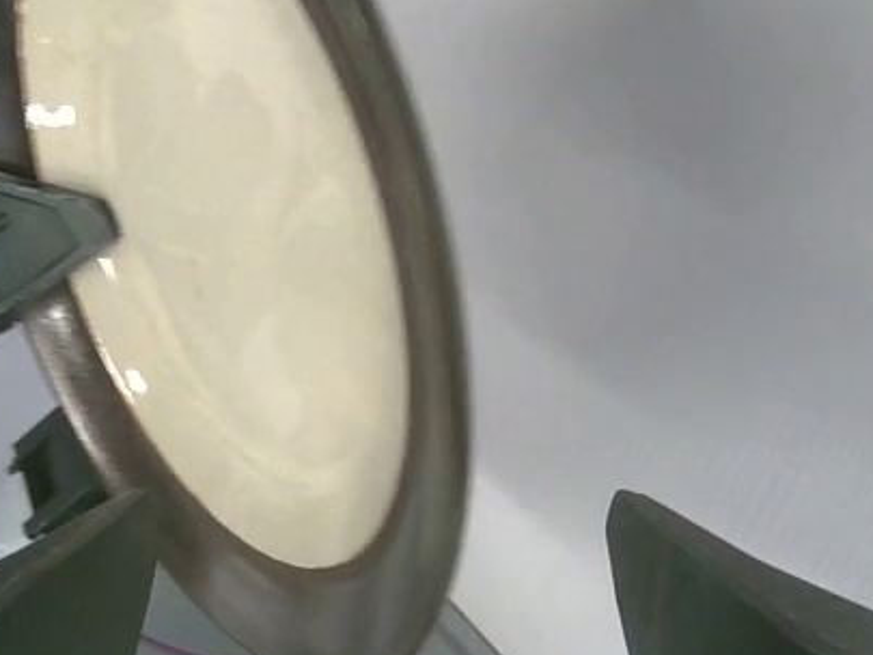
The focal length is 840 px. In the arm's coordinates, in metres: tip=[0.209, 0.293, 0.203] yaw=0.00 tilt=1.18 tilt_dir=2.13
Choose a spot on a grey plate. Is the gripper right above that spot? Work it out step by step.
Grey plate: at (341, 625)
Spot straight below the gripper: (405, 513)
Offset right in the image ≈ -0.041 m
Offset up in the image ≈ -0.030 m
Image right, in the arm's axes = (cos(yaw), sin(yaw)) = (cos(0.00), sin(0.00)) = (1.000, 0.000)
Image up, in the arm's axes = (-sin(yaw), cos(yaw)) = (0.000, 1.000)
Move = offset right · image right + offset up · image up = -0.041 · (1.000, 0.000) + (-0.030) · (0.000, 1.000) = (-0.041, -0.030) m
Target = tip + move = (0.209, 0.293) + (-0.041, -0.030) = (0.168, 0.263) m
Length of the move = √((-0.041)² + (-0.030)²) = 0.051 m
Lined up (within 0.02 m)? 0.051 ≥ 0.02, so no
